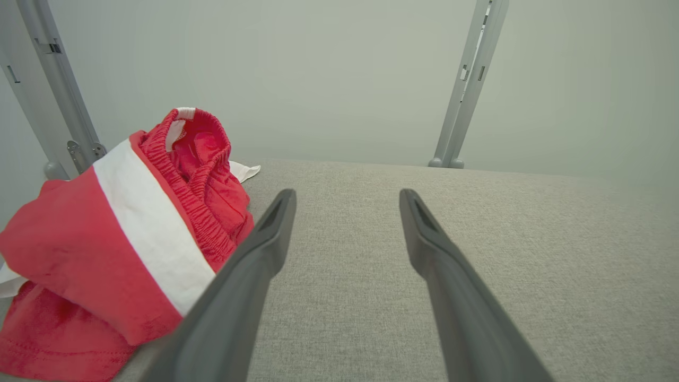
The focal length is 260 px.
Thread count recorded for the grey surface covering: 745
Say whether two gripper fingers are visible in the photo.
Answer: Yes, two gripper fingers are visible.
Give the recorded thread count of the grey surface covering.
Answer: 745
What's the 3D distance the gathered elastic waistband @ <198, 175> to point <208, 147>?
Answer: Approx. 54 mm.
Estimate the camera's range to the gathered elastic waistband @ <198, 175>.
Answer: Approx. 217 mm.
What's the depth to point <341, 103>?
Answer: Approx. 688 mm.
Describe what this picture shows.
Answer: A crumpled piece of clothing lies on a textured grey surface in front of pale panels with metal posts, with two gripper fingers reaching in from the bottom.
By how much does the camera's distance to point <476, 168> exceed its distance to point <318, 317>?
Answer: Approx. 598 mm.
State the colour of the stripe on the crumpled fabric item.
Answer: The stripe is white.
